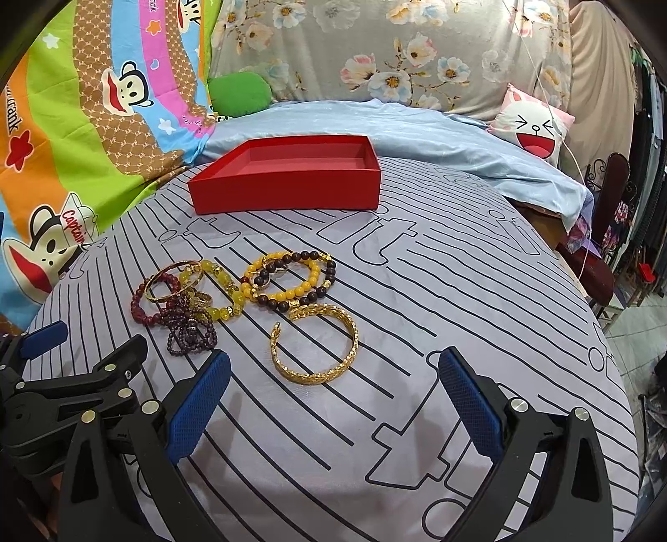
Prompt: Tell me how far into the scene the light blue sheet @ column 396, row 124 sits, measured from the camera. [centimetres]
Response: 68

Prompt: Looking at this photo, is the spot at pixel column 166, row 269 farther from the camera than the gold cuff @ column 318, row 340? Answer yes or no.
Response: Yes.

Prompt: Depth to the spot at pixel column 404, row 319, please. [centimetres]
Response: 18

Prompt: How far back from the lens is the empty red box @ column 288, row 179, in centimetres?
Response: 27

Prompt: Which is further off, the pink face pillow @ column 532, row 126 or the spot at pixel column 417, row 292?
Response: pink face pillow @ column 532, row 126

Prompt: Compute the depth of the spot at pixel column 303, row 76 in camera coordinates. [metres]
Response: 1.00

